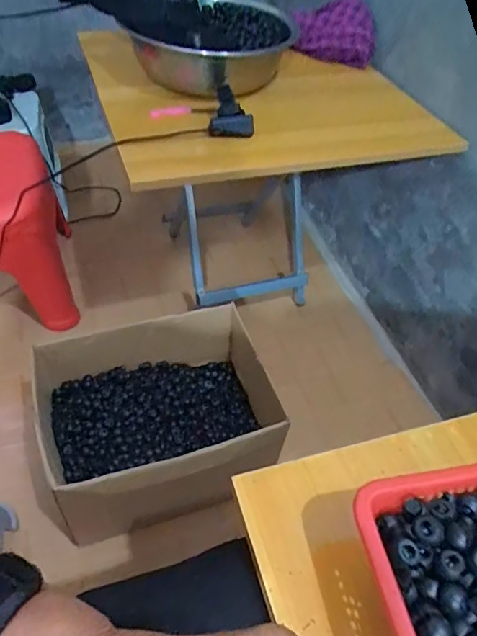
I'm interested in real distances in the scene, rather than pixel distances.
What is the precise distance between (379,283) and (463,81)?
500 mm

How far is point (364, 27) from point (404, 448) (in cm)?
98.0

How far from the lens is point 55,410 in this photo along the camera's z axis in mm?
812

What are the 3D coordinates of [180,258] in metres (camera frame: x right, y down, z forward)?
(-0.181, -0.186, 1.476)

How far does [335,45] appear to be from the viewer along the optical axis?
1.095 m

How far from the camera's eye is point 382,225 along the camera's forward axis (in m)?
1.165

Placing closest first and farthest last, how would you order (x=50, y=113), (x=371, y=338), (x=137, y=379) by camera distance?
(x=137, y=379)
(x=371, y=338)
(x=50, y=113)

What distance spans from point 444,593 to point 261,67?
34.15 inches

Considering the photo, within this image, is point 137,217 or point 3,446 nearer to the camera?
point 3,446

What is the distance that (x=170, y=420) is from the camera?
2.646 feet

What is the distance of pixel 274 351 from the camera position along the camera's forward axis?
43.96 inches

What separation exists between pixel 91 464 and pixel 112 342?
0.209 metres

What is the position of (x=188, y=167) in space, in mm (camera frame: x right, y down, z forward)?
(-84, -252, 793)

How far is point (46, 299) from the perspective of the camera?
1195 mm

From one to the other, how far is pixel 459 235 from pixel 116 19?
816 millimetres

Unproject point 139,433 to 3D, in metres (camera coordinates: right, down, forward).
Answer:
(-0.161, 0.187, 0.776)

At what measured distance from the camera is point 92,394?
825 mm

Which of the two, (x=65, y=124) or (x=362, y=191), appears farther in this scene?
(x=65, y=124)

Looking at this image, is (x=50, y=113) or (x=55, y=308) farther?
(x=50, y=113)

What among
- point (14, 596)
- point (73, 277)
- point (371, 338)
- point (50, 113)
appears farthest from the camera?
point (50, 113)

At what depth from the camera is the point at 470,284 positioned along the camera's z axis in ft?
3.001

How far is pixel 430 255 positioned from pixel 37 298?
928mm

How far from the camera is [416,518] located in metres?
0.318
